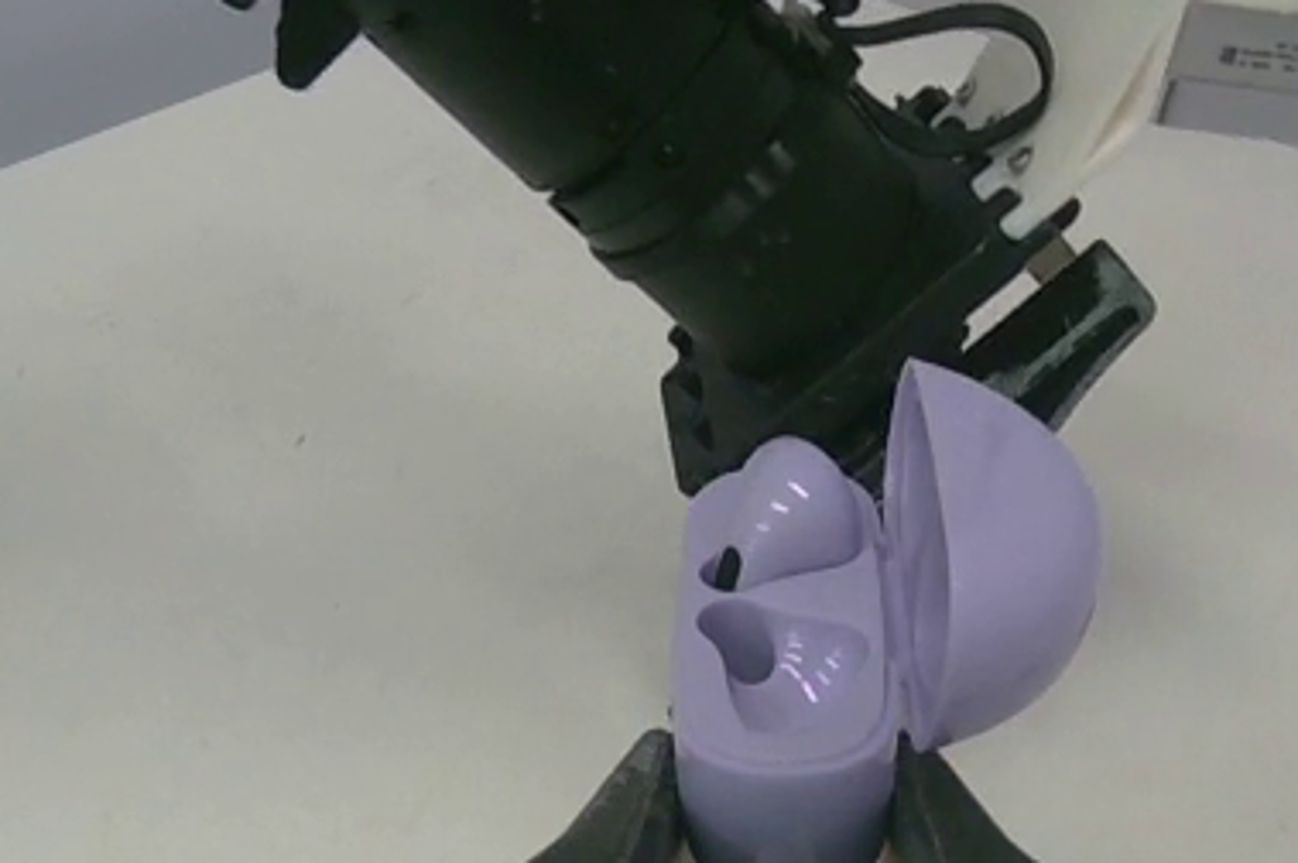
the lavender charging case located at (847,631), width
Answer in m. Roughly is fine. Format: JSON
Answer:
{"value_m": 0.05}
